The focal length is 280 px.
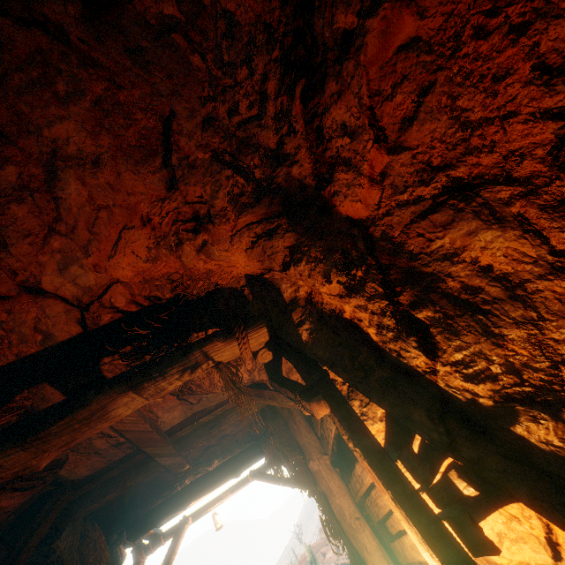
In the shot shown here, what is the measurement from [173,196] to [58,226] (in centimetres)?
93

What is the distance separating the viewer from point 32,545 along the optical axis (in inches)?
144

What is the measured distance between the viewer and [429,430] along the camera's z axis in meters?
2.21

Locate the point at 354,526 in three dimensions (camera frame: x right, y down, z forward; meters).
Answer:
(1.03, 3.49, 4.04)

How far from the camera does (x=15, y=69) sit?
173cm

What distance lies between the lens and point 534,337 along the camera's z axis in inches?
55.4

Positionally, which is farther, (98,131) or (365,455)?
(365,455)

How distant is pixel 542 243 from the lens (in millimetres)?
1231

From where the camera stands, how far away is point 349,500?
4.25 m

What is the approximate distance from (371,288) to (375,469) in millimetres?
1567

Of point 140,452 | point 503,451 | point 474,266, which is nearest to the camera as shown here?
point 474,266

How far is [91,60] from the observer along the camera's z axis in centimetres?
185

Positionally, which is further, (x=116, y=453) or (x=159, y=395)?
(x=116, y=453)

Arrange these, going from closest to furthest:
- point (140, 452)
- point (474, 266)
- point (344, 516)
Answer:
point (474, 266) → point (344, 516) → point (140, 452)

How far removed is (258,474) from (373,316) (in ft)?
27.5

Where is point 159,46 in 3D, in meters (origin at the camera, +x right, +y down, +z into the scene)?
(-0.87, -1.67, 1.99)

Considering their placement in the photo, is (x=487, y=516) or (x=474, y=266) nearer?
(x=474, y=266)

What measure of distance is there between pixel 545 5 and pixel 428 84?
0.41m

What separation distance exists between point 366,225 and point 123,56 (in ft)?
6.64

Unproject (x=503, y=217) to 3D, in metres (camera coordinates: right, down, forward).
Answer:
(1.02, -0.30, 1.30)

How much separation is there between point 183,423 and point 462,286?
474 centimetres

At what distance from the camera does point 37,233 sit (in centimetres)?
225

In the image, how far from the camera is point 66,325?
9.29ft
